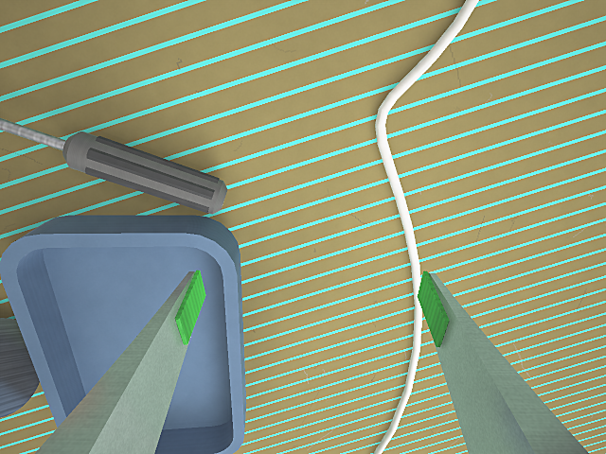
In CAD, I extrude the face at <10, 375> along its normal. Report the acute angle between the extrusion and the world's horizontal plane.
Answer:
About 0°.
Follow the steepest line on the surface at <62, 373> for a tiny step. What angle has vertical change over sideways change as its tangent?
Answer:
About 90°.
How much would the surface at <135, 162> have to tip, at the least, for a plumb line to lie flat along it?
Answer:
About 38°.
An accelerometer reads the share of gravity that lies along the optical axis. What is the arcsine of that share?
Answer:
About 66°.
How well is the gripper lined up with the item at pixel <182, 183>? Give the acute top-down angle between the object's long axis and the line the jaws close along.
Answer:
About 23°.
